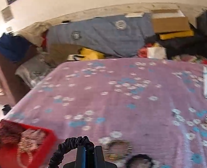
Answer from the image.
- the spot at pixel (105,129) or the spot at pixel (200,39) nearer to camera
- the spot at pixel (105,129)
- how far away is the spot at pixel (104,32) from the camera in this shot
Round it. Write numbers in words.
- one hundred seventy centimetres
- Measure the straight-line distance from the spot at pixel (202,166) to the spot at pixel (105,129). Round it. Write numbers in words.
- twenty-six centimetres
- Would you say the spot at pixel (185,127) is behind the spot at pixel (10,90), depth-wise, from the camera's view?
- no
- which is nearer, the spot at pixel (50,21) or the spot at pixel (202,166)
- the spot at pixel (202,166)
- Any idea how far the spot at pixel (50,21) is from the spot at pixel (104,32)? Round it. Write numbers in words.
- one hundred two centimetres
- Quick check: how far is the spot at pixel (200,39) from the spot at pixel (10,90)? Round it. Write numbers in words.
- two hundred twenty centimetres
